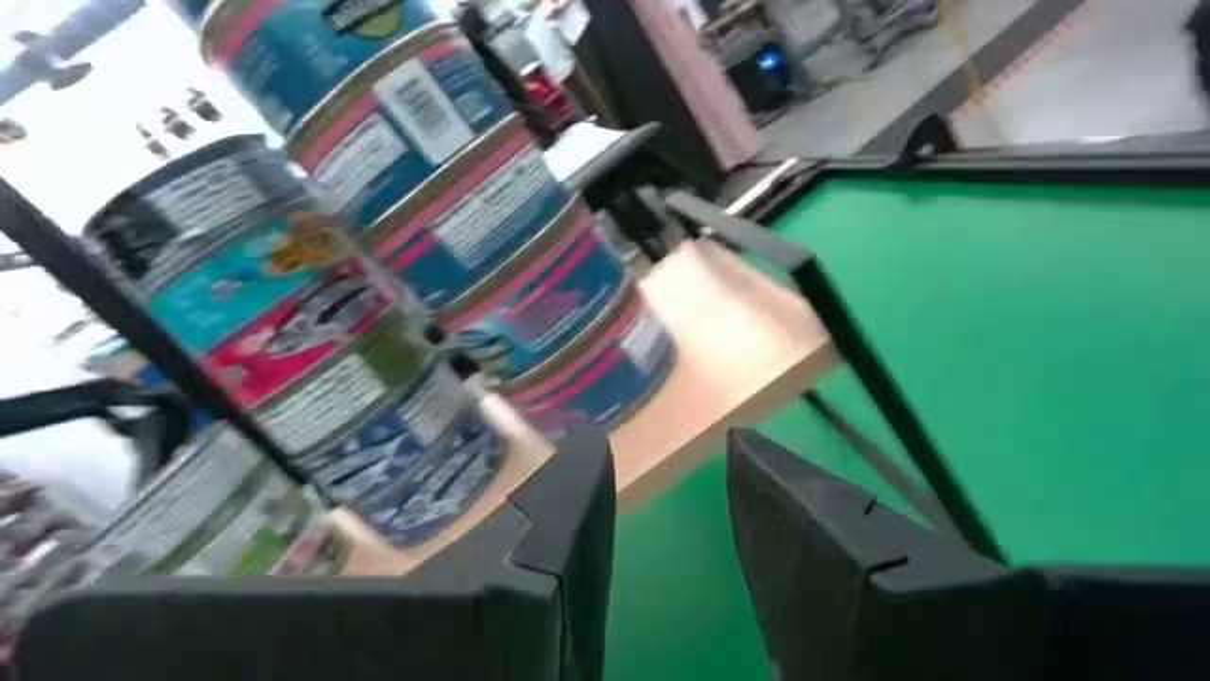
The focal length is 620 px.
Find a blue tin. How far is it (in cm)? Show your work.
Location: (405, 466)
Edges: (352, 509), (480, 414)
Apparent span = sqrt((480 - 352)**2 + (509 - 414)**2) = 159 px
Physical span ~ 7.4 cm
Distance from the camera = focal length * physical span / apparent span = 620 * 7.4 / 159 = 28.9 cm
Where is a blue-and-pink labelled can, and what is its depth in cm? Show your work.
Location: (602, 377)
Edges: (534, 426), (661, 325)
Apparent span = sqrt((661 - 534)**2 + (426 - 325)**2) = 162 px
Physical span ~ 7.3 cm
Distance from the camera = focal length * physical span / apparent span = 620 * 7.3 / 162 = 27.9 cm
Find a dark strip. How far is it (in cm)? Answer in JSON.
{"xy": [1002, 59], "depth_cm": 322.1}
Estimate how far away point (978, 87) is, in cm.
312.9
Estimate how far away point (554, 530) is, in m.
0.067
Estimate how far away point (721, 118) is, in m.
4.529
